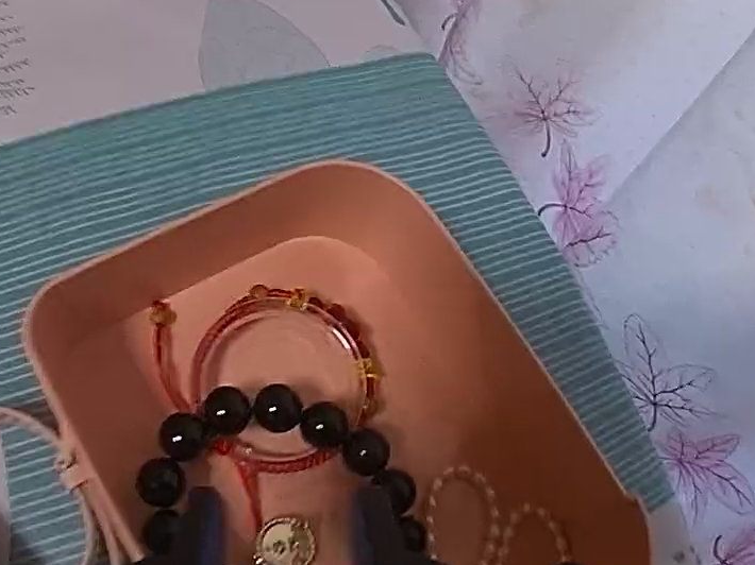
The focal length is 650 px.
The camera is 8.3 inches above the bed.
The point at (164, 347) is 0.0 inches above the bed.
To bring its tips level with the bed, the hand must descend 3.1 inches.
